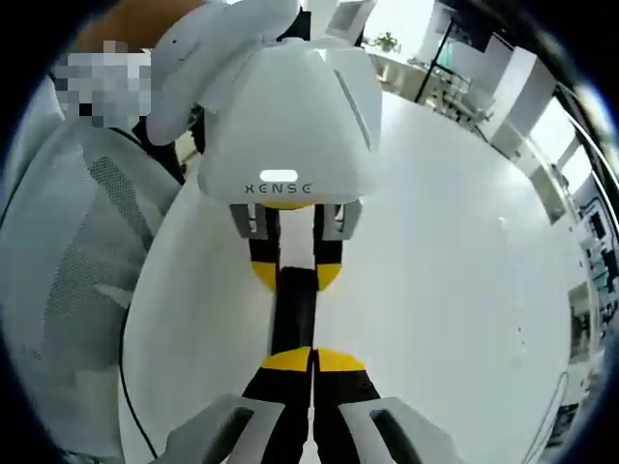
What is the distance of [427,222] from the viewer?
0.856ft

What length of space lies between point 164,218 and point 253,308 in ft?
0.576

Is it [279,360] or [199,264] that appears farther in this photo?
[199,264]

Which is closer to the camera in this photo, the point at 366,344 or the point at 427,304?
the point at 366,344

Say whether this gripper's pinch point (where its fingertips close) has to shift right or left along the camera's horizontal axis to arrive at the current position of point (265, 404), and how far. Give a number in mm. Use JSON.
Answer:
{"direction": "left", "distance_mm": 26}

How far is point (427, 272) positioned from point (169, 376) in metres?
0.326

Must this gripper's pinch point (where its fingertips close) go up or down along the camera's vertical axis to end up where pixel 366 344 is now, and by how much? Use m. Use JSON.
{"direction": "down", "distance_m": 0.044}

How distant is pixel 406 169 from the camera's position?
12.08 inches

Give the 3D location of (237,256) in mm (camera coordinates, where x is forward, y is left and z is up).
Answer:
(213, 81, -11)

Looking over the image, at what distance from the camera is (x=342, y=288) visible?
0.689 feet

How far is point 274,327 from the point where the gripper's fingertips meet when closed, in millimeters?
70

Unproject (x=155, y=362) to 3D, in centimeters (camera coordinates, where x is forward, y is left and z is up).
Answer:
(14.9, 17.2, -12.8)

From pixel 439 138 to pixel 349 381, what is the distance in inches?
21.96

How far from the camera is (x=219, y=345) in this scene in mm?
171

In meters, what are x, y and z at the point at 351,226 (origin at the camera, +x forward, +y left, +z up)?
(0.141, -0.028, 0.014)

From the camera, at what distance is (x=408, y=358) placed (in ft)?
0.595

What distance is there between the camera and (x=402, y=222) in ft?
0.838

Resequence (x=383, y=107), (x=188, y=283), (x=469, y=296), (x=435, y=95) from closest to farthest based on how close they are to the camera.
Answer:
(x=188, y=283) → (x=469, y=296) → (x=383, y=107) → (x=435, y=95)

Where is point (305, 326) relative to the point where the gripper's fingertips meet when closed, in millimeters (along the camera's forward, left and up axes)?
(46, 17, -16)

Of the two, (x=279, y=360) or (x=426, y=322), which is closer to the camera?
(x=279, y=360)

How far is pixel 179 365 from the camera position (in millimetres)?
154

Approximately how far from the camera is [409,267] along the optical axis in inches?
8.97

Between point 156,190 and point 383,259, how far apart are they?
0.315 meters

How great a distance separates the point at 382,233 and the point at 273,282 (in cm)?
14.7

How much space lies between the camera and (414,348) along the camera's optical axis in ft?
0.611

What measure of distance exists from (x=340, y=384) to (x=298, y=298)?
0.396 ft

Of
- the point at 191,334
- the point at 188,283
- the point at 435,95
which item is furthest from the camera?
the point at 435,95
